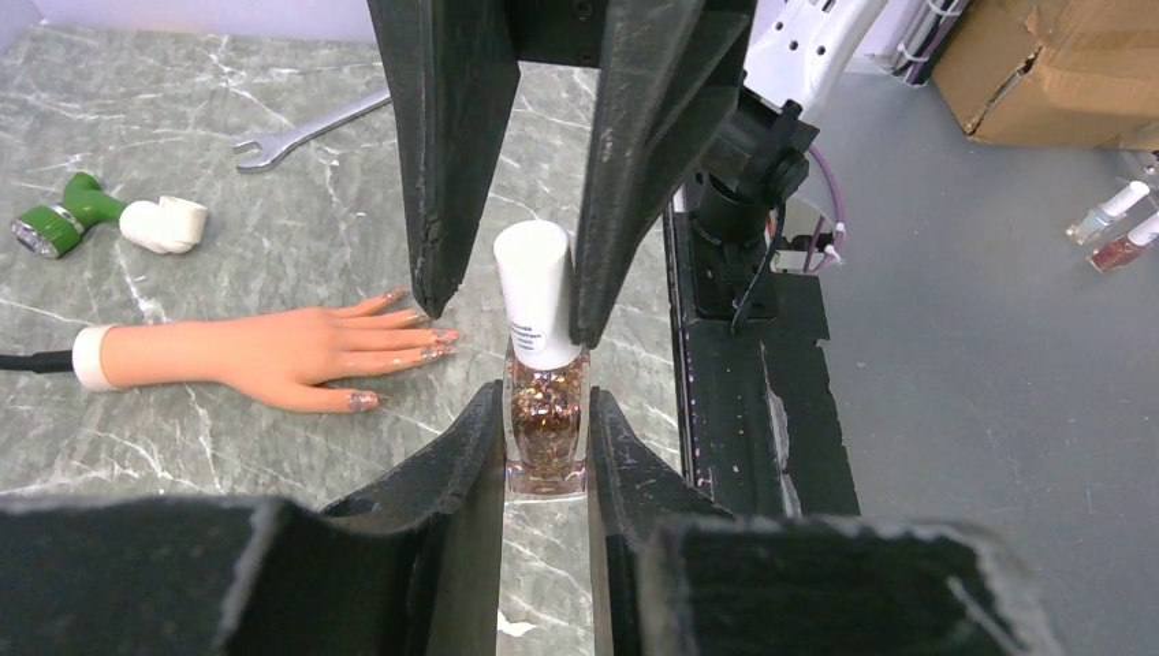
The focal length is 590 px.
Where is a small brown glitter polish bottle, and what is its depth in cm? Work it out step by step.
Position in the image: (544, 376)
Edges: (506, 360), (587, 355)
Span in pixels = √((587 − 506)² + (360 − 355)²) = 81 px
Real span ≈ 1.9 cm
Depth = focal length × real span / span in pixels = 590 × 1.9 / 81 = 13.8 cm
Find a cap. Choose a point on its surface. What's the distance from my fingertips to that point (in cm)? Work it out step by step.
Where the fingertips would meet: pixel (553, 401), depth ≈ 14.9 cm
Cap: pixel (533, 249), depth ≈ 11.8 cm
Forward = object depth − fingertip depth = 11.8 − 14.9 = -3.1 cm
Right of the fingertips ≈ -0.3 cm
Down from the fingertips ≈ -3.4 cm
Distance = √(forward² + right² + down²) = √((-3.1)² + (-0.3)² + (-3.4)²) = 4.6 cm
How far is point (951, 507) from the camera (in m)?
0.427
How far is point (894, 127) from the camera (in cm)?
63.9
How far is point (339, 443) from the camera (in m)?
0.430
